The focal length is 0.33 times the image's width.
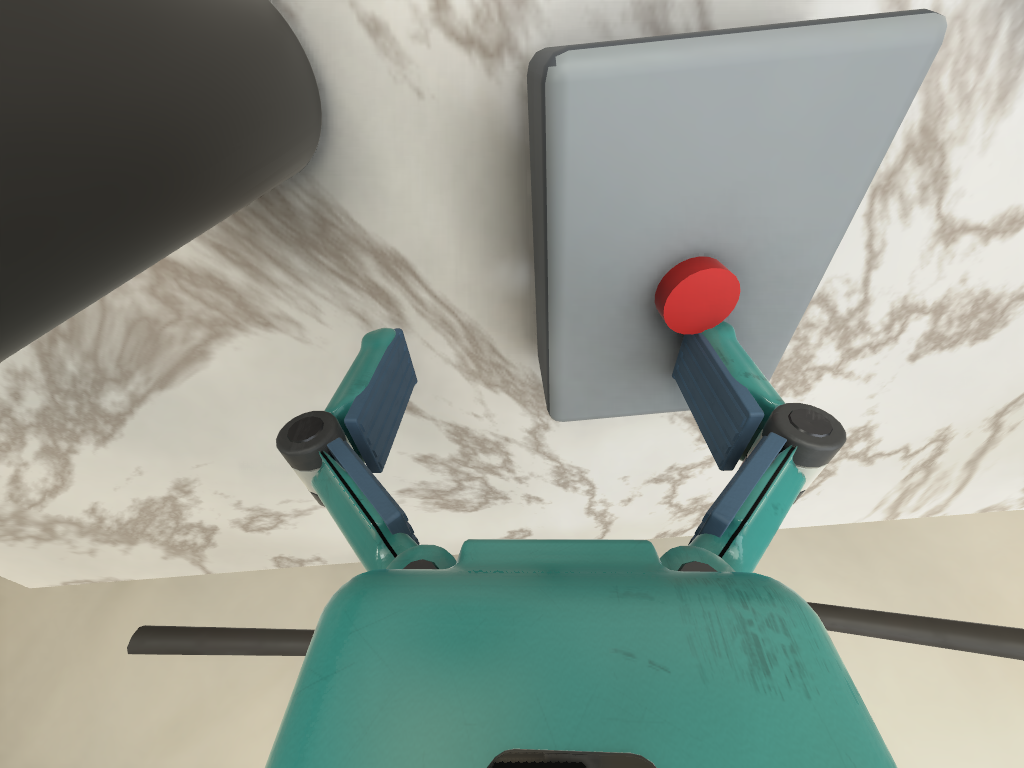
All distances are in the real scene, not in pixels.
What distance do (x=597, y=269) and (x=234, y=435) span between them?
23.0cm

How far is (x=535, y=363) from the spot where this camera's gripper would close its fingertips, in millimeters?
62

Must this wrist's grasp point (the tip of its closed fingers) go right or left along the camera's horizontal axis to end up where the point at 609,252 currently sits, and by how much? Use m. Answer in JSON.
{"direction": "right", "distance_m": 0.017}

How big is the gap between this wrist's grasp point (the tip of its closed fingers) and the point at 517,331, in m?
0.05

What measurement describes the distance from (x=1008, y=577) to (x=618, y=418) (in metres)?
1.01

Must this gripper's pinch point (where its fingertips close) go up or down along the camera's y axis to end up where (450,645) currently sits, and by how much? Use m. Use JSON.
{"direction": "down", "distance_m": 0.045}

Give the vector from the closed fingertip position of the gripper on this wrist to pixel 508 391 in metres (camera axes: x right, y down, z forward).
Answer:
(-0.013, 0.016, 0.074)

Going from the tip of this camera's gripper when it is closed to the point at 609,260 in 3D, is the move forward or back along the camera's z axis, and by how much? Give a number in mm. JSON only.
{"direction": "back", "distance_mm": 26}

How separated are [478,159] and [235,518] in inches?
12.10

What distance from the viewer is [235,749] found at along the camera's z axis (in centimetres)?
57.2

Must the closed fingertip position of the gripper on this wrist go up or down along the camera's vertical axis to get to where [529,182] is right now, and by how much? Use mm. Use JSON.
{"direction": "up", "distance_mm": 63}

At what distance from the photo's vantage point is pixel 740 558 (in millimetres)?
73

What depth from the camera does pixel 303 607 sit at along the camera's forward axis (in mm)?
717

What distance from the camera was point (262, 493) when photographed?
10.34 inches

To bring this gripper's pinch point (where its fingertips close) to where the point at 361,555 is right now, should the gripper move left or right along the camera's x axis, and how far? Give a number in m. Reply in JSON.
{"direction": "left", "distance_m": 0.043}

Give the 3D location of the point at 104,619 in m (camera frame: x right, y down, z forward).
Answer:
(-0.790, 0.457, 0.723)

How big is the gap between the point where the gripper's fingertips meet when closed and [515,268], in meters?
0.05

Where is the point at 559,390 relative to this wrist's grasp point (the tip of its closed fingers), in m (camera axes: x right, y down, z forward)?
(0.007, 0.015, 0.008)

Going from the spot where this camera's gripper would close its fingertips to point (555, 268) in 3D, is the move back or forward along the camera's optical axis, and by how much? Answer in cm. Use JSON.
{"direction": "back", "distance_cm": 2.5}

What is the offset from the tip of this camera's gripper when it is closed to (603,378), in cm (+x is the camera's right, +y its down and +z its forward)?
(2.3, 1.0, 0.4)
